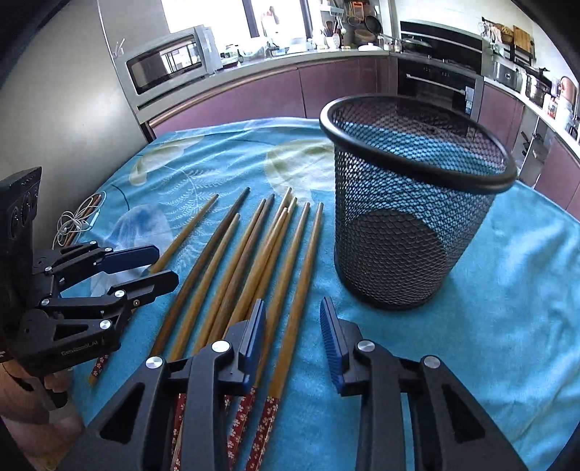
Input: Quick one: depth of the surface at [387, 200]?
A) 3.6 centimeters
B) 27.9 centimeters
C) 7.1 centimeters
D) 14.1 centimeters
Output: C
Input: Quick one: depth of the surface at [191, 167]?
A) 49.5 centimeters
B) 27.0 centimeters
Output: B
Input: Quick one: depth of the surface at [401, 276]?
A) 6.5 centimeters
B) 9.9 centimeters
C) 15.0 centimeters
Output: B
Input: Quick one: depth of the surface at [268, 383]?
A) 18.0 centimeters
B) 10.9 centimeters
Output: B
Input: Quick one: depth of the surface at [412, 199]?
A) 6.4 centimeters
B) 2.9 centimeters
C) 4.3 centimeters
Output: A
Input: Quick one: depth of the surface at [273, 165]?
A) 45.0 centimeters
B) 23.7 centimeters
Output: B
